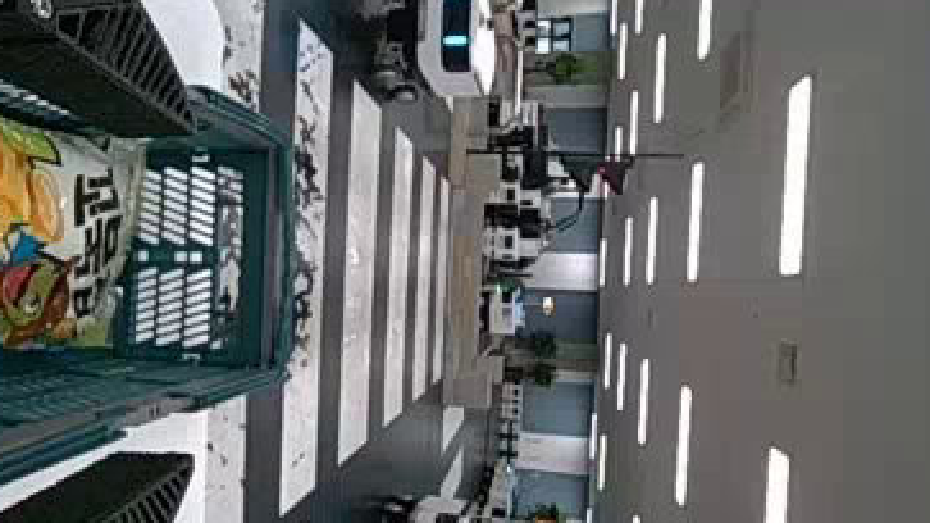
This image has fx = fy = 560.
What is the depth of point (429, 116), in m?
5.107
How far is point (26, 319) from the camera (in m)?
0.355
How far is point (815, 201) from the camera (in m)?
3.325
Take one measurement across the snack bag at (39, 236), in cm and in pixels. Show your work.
Actual span ≈ 14.5 cm
Endpoints: (39, 132), (39, 347)
Span in pixels = 347 - 132 = 215 px
